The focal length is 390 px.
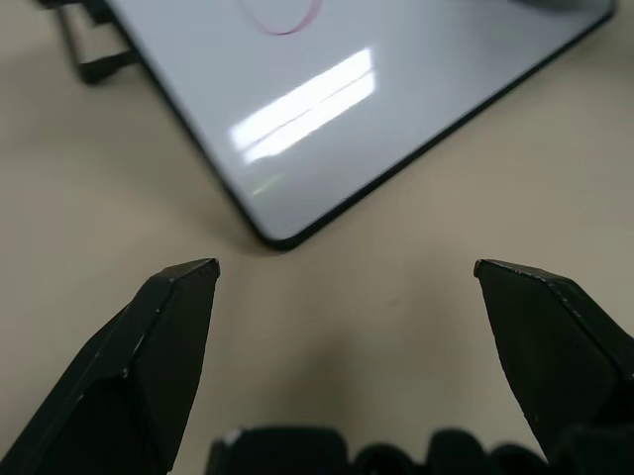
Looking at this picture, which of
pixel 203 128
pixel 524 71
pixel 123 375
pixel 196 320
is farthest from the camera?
pixel 524 71

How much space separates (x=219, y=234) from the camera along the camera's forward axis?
0.496 ft

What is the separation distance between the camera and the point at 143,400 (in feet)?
0.200

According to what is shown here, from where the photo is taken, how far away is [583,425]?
64 mm

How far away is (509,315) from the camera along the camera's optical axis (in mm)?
87

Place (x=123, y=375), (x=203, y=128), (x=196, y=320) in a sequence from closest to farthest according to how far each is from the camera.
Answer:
(x=123, y=375), (x=196, y=320), (x=203, y=128)

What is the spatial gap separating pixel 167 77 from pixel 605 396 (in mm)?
146

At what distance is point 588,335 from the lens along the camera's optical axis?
0.211 ft

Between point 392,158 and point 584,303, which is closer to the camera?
point 584,303

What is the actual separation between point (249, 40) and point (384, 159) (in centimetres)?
7.0

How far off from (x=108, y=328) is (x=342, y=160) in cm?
11.0

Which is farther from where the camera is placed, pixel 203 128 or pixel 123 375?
pixel 203 128

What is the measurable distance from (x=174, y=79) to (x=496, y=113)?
0.150 m

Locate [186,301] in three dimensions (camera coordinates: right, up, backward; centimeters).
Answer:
(-2.6, -1.3, -7.9)

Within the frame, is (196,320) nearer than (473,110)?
Yes

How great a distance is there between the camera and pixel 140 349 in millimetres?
61

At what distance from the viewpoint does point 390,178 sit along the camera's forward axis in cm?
16.8

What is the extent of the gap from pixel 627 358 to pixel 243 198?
0.115 metres

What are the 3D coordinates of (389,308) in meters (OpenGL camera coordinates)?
(0.024, -0.023, -0.131)

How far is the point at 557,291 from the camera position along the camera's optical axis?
73mm

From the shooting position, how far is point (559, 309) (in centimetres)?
7.0

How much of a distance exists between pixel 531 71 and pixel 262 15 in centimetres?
14.2

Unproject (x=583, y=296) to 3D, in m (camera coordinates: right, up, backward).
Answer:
(0.050, -0.011, -0.072)
